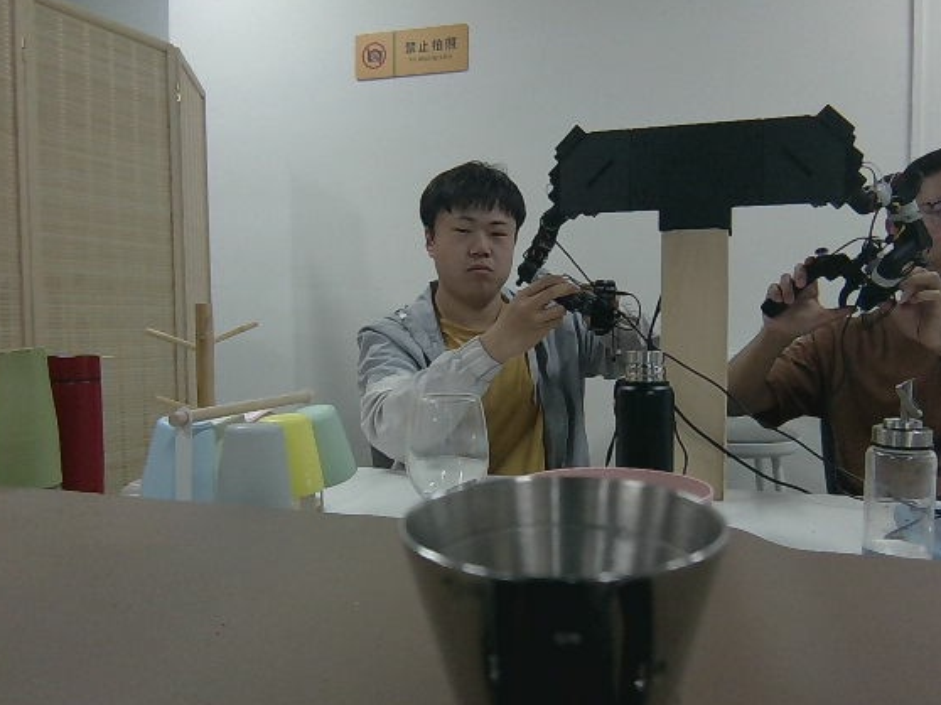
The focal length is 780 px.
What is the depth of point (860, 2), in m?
2.228
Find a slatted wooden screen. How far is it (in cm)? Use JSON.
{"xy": [66, 236], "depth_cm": 165.7}
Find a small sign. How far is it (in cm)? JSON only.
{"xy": [410, 51], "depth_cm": 259.1}
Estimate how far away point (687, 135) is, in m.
1.120
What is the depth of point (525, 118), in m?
2.508
